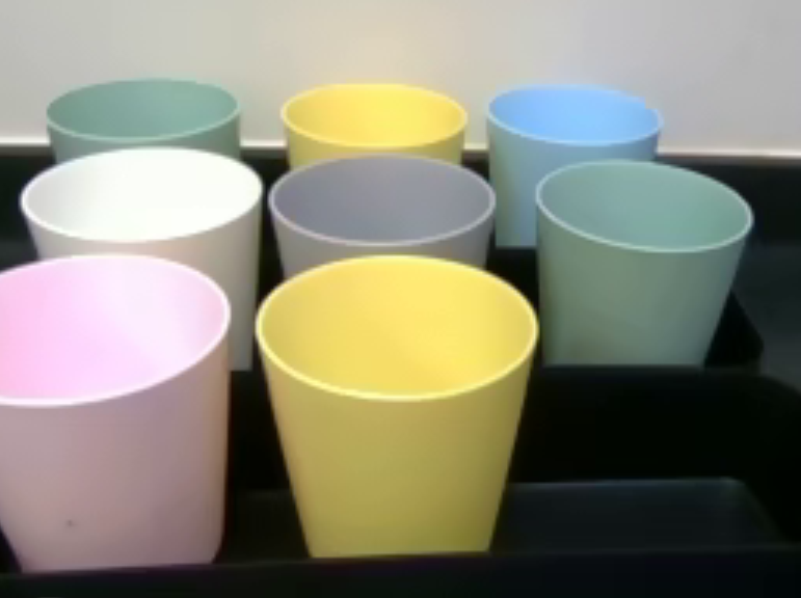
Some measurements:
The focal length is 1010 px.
How far off is the pink cup at (70,350) from whoever took this picture? A rough figure will do. Don't use digits. -> Thirty-one centimetres.
Could you tell me whether the yellow cup at (397,337) would fit into a gap 12 centimetres wide? -> Yes.
Could you tell me how far apart the tray at (687,509) and the yellow cup at (397,337) really are? A rough figure will do. Don't use digits. -> Twelve centimetres.
